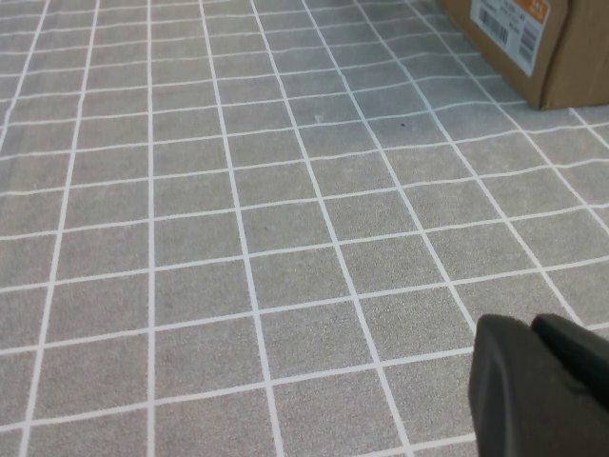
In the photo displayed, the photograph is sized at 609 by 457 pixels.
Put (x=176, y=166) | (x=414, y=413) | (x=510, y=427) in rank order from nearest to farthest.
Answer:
(x=510, y=427) → (x=414, y=413) → (x=176, y=166)

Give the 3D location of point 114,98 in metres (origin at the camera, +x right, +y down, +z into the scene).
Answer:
(-0.137, -0.105, 0.426)

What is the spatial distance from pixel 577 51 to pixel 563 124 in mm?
47

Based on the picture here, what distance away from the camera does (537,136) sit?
0.38 metres

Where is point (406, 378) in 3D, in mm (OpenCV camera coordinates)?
(45, 59, 248)

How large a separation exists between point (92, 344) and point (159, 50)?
303mm

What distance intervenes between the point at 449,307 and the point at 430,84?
0.722 feet

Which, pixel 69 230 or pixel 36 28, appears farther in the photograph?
pixel 36 28

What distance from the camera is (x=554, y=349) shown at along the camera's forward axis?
0.312 feet

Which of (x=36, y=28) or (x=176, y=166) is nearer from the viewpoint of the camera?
(x=176, y=166)

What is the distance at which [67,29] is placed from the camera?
517 mm

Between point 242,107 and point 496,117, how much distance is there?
7.00 inches

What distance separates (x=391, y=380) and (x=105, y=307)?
140 mm

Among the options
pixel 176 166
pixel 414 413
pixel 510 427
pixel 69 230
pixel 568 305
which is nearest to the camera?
pixel 510 427

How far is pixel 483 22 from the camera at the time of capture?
18.00 inches

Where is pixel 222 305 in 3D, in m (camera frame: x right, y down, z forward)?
(-0.038, 0.031, 0.280)

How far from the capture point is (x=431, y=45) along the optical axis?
0.48 m

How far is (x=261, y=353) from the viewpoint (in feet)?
0.85

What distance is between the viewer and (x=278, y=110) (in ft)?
1.35

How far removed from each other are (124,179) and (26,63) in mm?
194

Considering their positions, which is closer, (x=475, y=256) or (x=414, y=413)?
(x=414, y=413)

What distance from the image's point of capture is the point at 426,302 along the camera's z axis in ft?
0.92

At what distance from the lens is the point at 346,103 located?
16.43 inches
